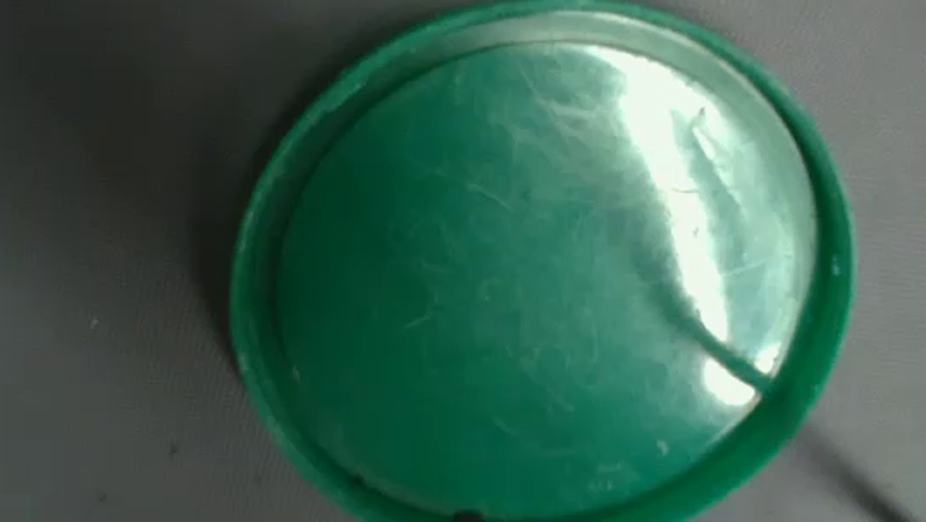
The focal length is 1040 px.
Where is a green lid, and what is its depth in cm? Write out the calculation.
Pixel: (543, 267)
Edges: (233, 276), (854, 276)
Size in the image = 854 - 233 = 621 px
True size: about 9.1 cm
Depth = focal length * true size / size in the image = 1040 * 9.1 / 621 = 15.2 cm
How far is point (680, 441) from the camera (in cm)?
16.7
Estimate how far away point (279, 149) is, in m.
0.143
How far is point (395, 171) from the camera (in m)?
0.146
